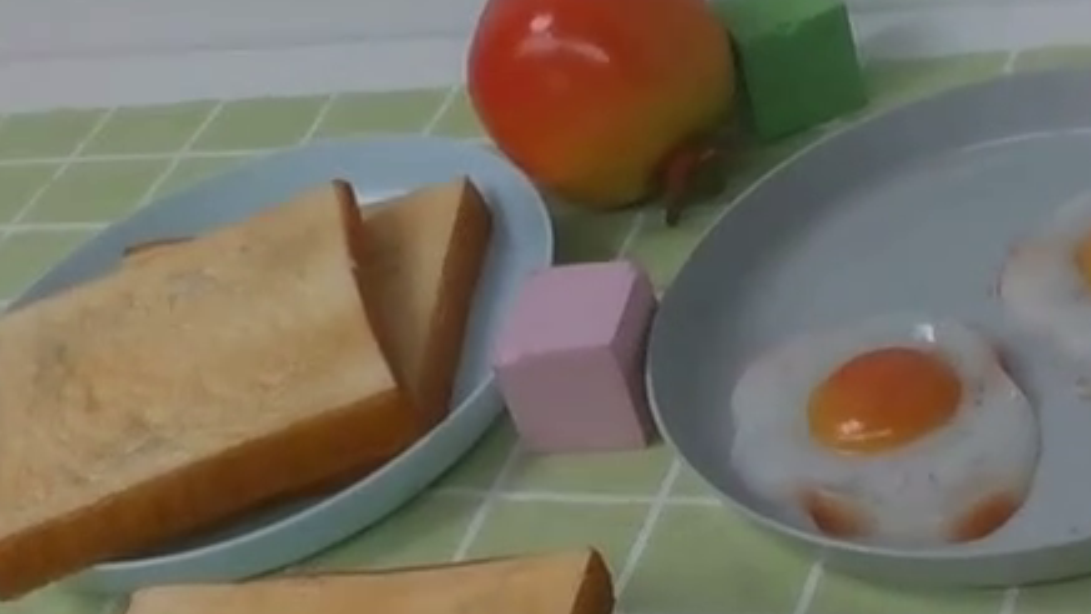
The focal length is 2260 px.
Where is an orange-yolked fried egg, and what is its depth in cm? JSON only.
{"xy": [885, 415], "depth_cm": 54.4}
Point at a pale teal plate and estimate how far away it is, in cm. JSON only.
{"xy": [385, 165], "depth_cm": 69.1}
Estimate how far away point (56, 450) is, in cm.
59.2
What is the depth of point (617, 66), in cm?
61.6
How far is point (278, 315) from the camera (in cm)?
61.0
